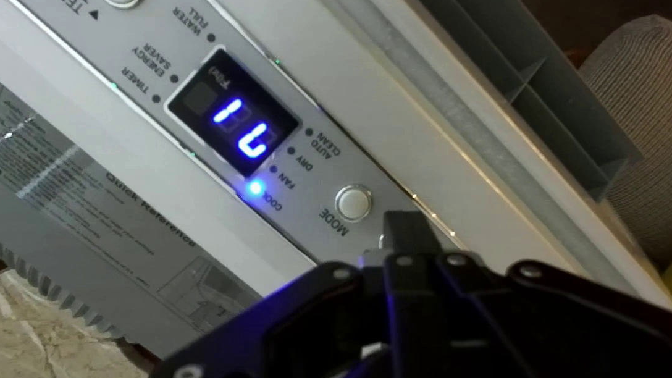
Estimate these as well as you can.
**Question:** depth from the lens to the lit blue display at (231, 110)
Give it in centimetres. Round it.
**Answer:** 17

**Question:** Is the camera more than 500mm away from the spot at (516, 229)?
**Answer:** No

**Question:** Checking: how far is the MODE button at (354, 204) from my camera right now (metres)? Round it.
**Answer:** 0.18

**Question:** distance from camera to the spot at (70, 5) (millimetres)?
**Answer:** 152

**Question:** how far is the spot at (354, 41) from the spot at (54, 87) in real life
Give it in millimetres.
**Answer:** 109

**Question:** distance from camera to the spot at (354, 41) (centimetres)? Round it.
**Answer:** 17

